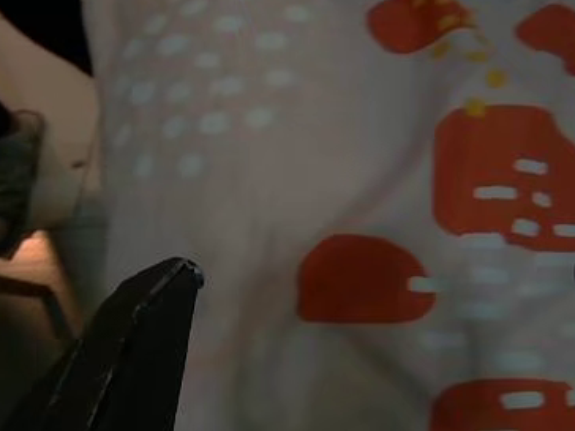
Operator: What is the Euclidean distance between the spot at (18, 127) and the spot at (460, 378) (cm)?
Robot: 112.3 centimeters
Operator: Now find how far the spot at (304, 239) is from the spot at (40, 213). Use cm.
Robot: 98.1 centimeters
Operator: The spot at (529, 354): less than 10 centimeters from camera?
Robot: Nope
